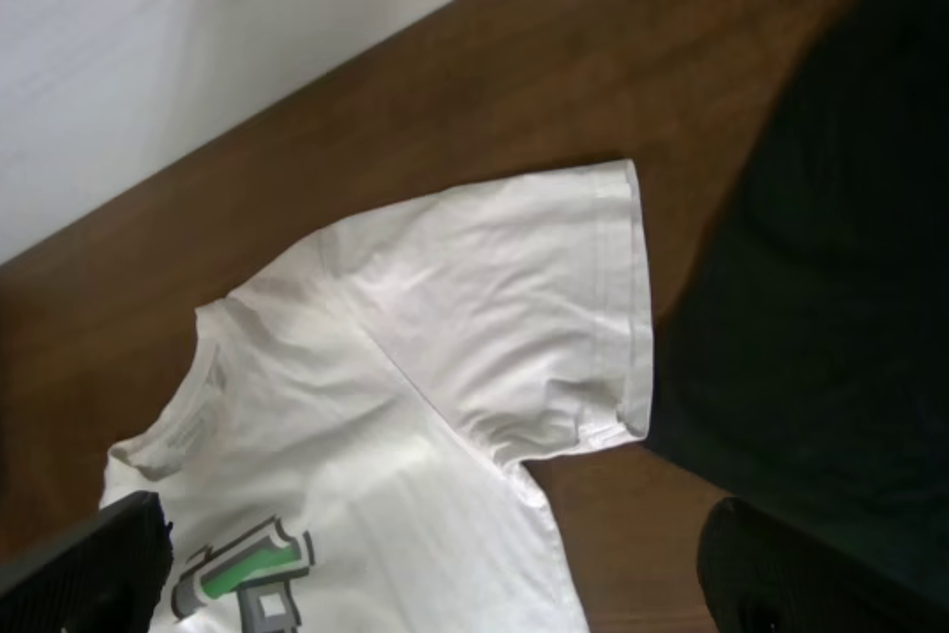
the T-shirt at <425, 355> L-R distance from jaws (cm):
left by 0.7
TCP lateral offset to the cloth at <829, 404> (cm):
right by 18.9
estimated depth of the cloth at <829, 404> (cm):
27.3
the T-shirt at <425, 355> depth (from camera) (cm):
37.6
